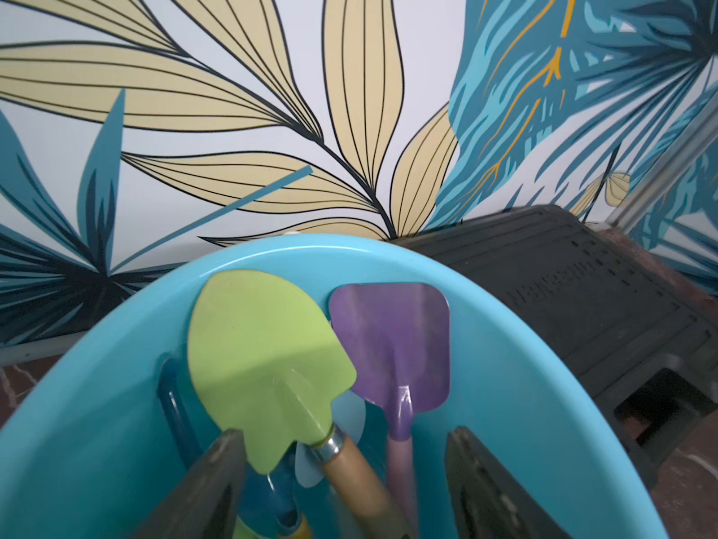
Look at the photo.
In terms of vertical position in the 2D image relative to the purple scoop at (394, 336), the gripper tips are further down.
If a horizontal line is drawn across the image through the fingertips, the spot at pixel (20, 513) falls below it.
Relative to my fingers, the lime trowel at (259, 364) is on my left.
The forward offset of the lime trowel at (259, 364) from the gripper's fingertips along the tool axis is 5 centimetres.
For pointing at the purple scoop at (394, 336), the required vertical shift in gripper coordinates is down.
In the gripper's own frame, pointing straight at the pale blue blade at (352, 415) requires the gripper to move down.
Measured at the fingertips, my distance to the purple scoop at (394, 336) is 10 centimetres.
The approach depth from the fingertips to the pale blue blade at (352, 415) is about 8 centimetres.
